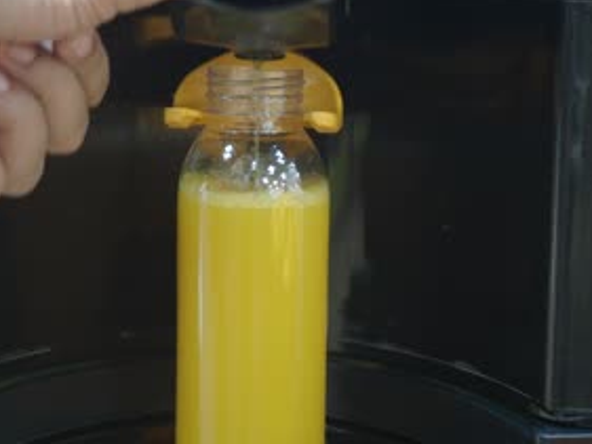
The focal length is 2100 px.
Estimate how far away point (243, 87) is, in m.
0.83
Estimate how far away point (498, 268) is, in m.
0.83
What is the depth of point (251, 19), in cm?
71.3
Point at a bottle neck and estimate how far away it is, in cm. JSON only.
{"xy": [255, 99], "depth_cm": 83.6}
